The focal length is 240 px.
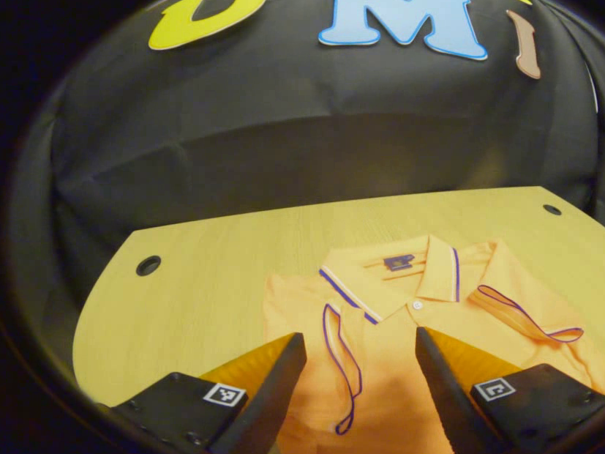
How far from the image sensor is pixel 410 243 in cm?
29.3

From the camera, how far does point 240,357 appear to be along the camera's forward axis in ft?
0.35

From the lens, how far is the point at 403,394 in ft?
0.43

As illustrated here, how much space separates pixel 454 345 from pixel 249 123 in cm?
46.1

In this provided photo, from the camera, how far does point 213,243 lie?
384 mm

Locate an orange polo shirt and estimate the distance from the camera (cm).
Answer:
(401, 400), 12.6 cm

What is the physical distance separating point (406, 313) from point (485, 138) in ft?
1.64

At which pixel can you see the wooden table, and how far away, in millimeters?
(203, 305), 261 millimeters

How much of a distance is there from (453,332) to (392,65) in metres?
0.50

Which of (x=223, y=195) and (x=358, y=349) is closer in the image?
(x=358, y=349)

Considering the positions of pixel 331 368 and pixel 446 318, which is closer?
pixel 331 368

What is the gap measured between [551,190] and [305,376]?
0.91 m

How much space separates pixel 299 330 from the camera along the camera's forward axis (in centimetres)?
19.6

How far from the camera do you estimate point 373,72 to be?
1.101ft

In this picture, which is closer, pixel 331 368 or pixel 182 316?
pixel 331 368

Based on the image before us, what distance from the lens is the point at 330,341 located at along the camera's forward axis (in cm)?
17.8

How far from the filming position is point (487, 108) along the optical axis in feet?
1.14

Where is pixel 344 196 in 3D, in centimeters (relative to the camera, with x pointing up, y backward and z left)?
(7.1, -46.8, -8.5)

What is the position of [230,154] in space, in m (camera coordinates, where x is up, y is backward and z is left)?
(0.155, -0.423, 0.147)
